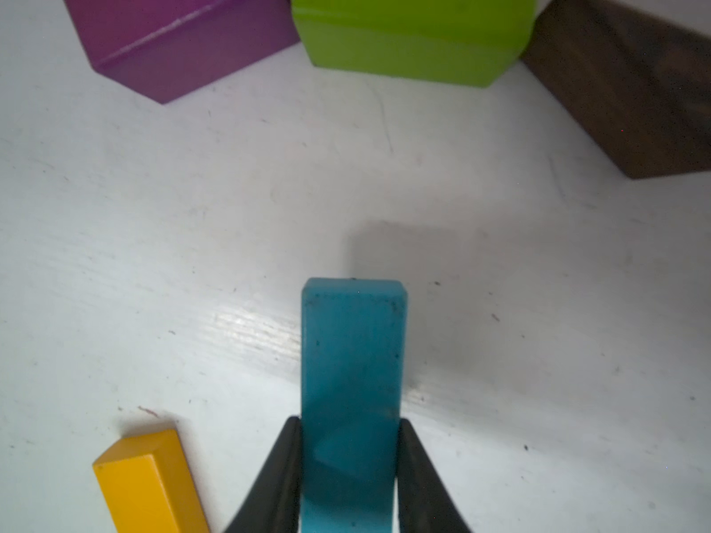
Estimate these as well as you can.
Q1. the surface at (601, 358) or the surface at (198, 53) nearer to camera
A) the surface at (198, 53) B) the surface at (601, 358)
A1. A

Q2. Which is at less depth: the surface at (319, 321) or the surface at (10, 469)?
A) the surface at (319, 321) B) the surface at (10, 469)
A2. A

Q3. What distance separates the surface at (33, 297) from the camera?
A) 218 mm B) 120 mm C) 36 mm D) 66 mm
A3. B

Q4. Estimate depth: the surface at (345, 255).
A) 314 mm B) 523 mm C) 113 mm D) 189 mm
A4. C

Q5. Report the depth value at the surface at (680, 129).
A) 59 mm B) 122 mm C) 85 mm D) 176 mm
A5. C

